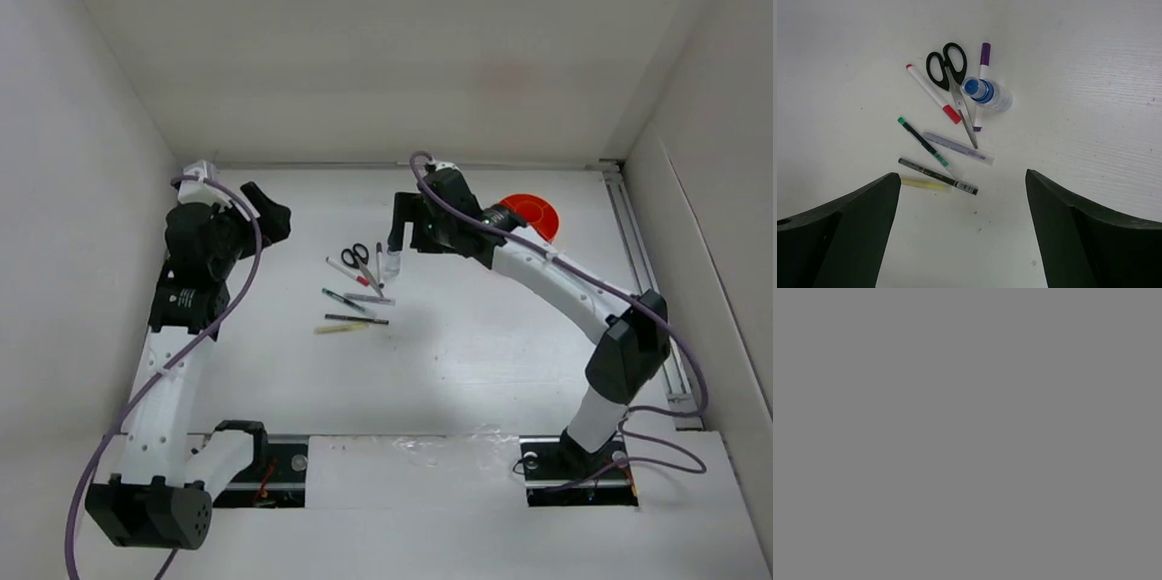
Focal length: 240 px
> How far forward must the end effector still travel before its fingertips draw level with the black pen @ (936, 175) in centimetres? Return JSON.
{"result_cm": 12.2}
> Before grasping the green-tipped pen @ (922, 141), does the gripper need to go left? Return JSON.
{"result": true}
> How far sideways must you move the gripper to be aligned with the black pen @ (936, 175) in centimetres? Return JSON. Count left as positive.
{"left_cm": 4.7}
> The distance from the gripper fingertips to the purple-capped marker @ (985, 57) is what in centimetres? Return JSON.
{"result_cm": 22.9}
